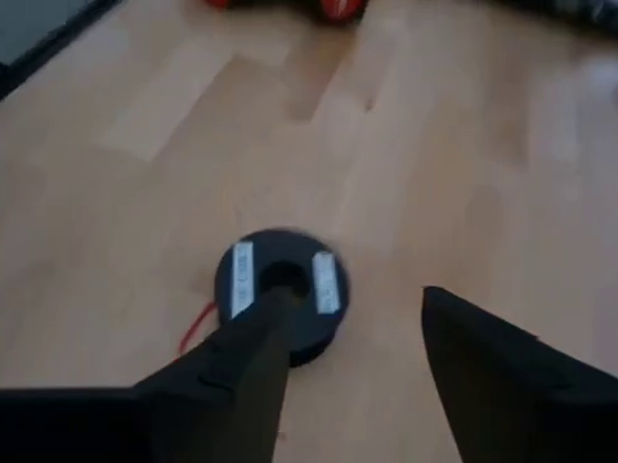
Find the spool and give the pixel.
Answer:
[282, 290]

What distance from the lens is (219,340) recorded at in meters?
0.073

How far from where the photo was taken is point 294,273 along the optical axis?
217 millimetres

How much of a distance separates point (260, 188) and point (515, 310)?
0.180 metres

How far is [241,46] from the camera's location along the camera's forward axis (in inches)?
14.21

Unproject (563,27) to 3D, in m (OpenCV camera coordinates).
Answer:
(0.282, -0.226, 0.455)

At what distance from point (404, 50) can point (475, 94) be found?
0.258 feet

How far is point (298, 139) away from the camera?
31.0 cm

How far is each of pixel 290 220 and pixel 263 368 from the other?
19.8 centimetres

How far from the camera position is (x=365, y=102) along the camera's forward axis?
343mm

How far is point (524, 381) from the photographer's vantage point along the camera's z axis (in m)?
0.061

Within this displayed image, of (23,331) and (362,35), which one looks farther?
(362,35)

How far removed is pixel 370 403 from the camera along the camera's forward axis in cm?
21.3

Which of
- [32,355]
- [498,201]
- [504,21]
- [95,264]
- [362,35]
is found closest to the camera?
[32,355]

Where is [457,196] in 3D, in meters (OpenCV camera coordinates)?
(0.108, -0.026, 0.300)

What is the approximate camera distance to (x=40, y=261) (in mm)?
233

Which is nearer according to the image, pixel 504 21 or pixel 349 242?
pixel 349 242

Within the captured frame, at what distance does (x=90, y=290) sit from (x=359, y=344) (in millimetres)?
149
